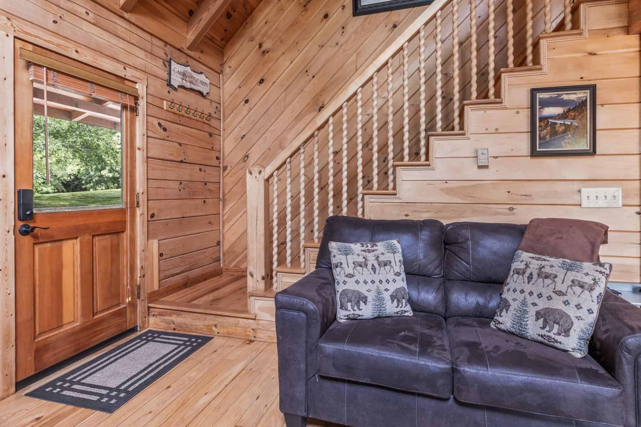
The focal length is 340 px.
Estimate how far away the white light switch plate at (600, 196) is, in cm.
212.3
